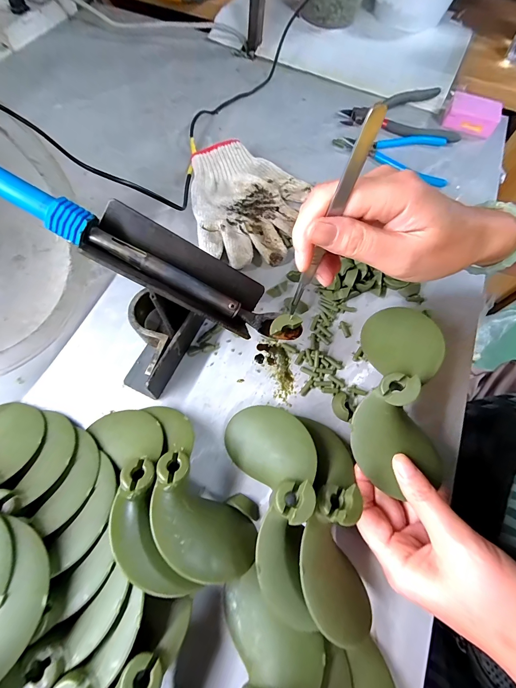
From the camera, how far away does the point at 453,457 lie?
0.273 meters

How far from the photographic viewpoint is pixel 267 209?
1.247ft

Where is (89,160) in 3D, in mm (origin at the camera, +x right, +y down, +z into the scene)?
(-234, -254, 420)

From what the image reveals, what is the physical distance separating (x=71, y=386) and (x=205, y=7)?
0.775m

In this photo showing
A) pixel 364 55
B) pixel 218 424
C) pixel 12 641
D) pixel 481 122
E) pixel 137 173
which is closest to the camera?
pixel 12 641

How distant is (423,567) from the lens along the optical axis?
0.635 ft

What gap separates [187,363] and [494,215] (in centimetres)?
27.3

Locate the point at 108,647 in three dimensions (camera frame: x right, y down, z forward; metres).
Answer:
(-0.088, 0.179, 0.179)

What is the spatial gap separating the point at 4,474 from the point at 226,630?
0.197 metres

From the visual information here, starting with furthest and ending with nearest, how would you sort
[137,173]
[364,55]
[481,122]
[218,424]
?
[364,55] → [481,122] → [137,173] → [218,424]

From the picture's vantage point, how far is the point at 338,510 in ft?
0.685

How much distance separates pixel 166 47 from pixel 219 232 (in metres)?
0.461

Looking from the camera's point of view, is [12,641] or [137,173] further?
[137,173]

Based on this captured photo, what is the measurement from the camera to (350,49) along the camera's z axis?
54.1 centimetres

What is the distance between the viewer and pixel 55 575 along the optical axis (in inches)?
7.55

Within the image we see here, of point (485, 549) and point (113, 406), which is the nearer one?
point (485, 549)

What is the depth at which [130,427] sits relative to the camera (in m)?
0.261

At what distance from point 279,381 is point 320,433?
0.202ft

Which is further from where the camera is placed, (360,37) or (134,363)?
(360,37)

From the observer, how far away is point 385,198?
169 mm

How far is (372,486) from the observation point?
0.771ft

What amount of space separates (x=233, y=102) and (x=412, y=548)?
606mm

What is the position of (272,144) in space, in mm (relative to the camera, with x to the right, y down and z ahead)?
(22, -296, 450)
